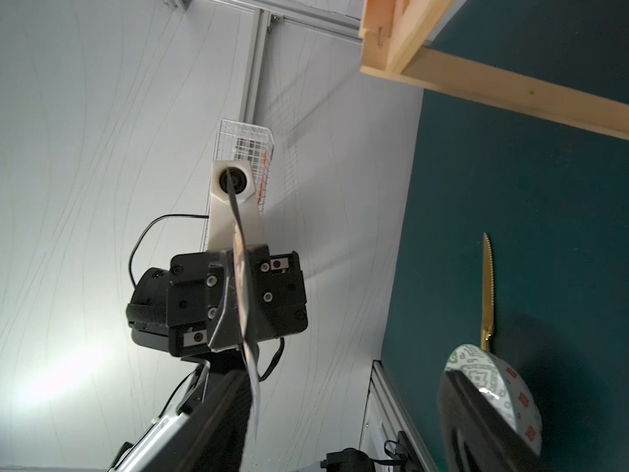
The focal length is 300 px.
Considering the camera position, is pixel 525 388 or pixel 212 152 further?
pixel 212 152

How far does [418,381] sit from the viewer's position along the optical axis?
48.2cm

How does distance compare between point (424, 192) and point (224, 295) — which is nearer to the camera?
point (224, 295)

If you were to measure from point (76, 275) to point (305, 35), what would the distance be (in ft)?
2.31

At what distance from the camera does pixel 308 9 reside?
2.051 feet

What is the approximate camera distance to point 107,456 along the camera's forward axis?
729mm

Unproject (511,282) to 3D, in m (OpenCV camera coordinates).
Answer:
(0.220, 0.048, 0.315)

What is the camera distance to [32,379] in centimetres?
70.5

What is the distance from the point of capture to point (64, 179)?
66.3 centimetres

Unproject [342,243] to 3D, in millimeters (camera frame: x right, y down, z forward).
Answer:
(72, 15, 706)

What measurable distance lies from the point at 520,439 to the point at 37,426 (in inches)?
38.42

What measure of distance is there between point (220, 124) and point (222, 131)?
0.05 meters

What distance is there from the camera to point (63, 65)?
2.095 feet

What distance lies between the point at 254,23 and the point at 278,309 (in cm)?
65.2

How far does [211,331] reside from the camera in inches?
8.11

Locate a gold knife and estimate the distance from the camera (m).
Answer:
(487,285), 0.348 m

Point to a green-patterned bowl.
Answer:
(500,390)

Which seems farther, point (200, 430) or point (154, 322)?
point (154, 322)

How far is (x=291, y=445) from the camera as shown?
748mm
